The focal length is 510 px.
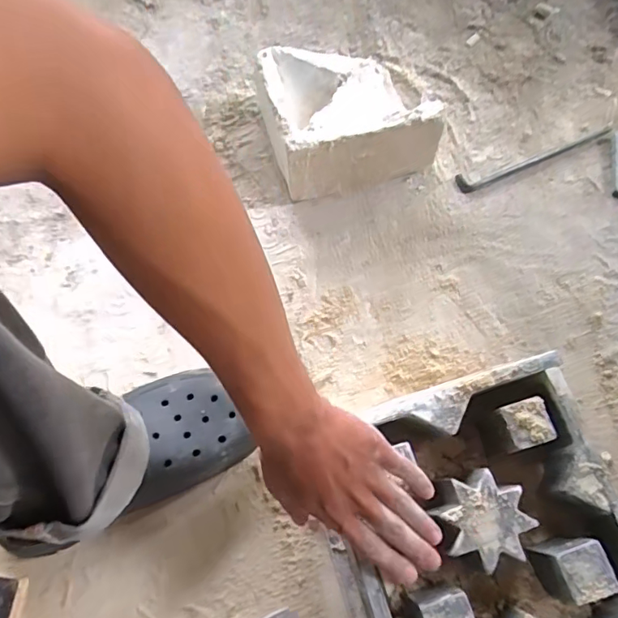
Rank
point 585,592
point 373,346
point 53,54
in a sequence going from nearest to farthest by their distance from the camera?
point 53,54
point 585,592
point 373,346

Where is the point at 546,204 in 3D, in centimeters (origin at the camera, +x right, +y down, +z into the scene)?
(31.1, -13.7, 66.6)

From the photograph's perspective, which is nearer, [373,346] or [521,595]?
[521,595]

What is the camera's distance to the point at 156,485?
48.2cm

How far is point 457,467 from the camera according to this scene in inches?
19.41

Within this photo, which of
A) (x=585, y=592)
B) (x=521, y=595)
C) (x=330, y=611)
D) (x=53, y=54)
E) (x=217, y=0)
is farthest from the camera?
(x=217, y=0)

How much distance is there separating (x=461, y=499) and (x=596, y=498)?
11.2cm

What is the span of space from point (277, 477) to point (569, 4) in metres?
0.853

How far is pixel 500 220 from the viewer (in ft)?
2.151

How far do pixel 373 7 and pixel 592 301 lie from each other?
55.7cm

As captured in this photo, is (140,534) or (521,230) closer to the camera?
(140,534)

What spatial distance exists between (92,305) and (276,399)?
37.8cm

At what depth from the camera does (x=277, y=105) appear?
0.627 meters

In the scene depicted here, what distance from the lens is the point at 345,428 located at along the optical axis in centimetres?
37.5

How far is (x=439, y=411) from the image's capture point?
445 mm

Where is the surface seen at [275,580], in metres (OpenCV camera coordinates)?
(-0.034, 0.276, 0.517)

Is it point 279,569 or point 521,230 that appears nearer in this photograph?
point 279,569

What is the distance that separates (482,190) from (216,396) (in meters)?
0.434

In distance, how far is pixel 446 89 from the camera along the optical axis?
74.1 cm

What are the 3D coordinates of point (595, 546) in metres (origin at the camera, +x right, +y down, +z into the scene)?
(0.231, 0.192, 0.410)

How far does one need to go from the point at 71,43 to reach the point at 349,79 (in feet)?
1.706

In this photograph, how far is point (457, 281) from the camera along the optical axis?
632 mm

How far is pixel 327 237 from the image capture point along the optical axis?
2.126ft
